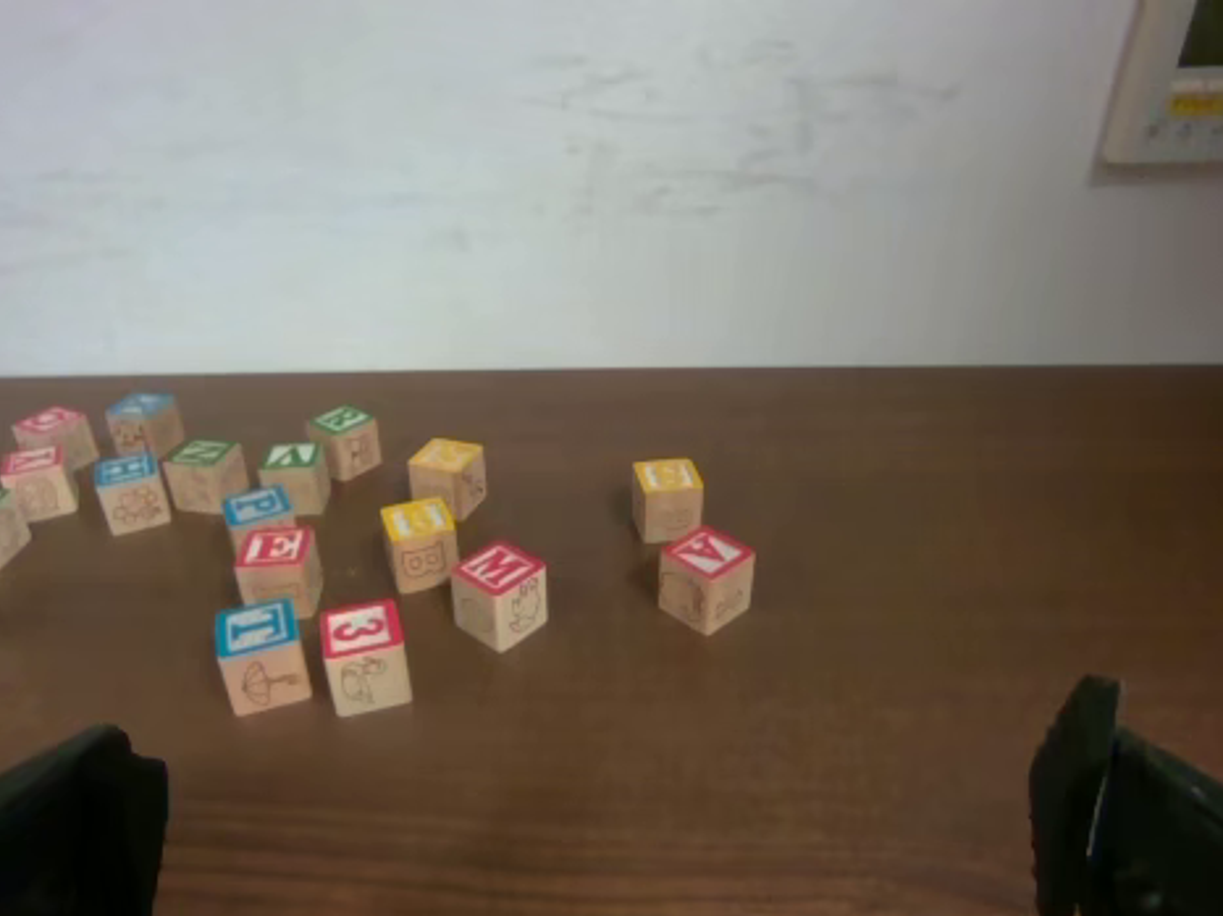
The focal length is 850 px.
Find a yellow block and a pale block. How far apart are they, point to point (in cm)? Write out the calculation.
Yellow block: pixel (413, 520), depth ≈ 39.9 cm
Pale block: pixel (704, 560), depth ≈ 36.6 cm
Gap across the image ≈ 13.1 cm
Depth gap = 39.9 - 36.6 = 3.3 cm
Distance = sqrt(gap across the image^2 + depth gap^2) = sqrt(13.1^2 + 3.3^2) = 13.5 cm
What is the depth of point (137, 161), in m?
0.563
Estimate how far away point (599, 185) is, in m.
0.563
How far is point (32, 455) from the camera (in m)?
0.464
